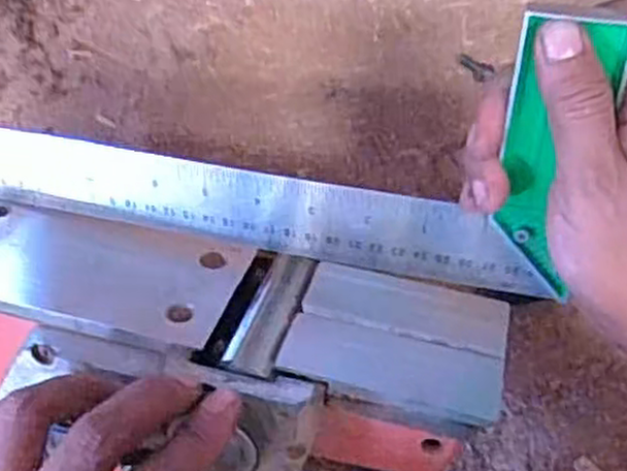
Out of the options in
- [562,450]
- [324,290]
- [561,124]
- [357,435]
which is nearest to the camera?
[561,124]

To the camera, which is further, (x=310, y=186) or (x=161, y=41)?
(x=161, y=41)

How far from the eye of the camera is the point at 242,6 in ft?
1.525

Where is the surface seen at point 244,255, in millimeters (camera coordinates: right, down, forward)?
(-33, 10, 367)

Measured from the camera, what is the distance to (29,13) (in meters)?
0.465

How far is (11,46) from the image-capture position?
46.4cm

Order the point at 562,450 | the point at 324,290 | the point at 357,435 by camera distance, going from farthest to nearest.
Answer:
the point at 562,450
the point at 324,290
the point at 357,435

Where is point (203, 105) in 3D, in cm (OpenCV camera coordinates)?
(-6.6, -7.8, 46.2)

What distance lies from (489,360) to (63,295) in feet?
0.606

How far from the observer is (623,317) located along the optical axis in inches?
10.73

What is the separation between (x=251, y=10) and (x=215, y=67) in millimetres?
41

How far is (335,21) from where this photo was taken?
0.465 m

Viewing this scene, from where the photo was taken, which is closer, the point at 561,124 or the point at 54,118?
the point at 561,124

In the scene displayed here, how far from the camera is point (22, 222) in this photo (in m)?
0.376

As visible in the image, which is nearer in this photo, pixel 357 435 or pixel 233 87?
pixel 357 435

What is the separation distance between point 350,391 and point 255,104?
0.219 meters

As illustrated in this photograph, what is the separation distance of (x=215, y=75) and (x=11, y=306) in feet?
0.648

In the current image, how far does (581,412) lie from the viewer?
17.92 inches

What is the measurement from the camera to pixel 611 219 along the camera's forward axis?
260mm

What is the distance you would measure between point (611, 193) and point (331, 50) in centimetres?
24.6

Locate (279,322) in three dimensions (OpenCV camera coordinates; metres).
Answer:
(-0.014, 0.038, 0.330)

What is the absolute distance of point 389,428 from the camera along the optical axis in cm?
30.8

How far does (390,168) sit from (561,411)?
17.7 centimetres
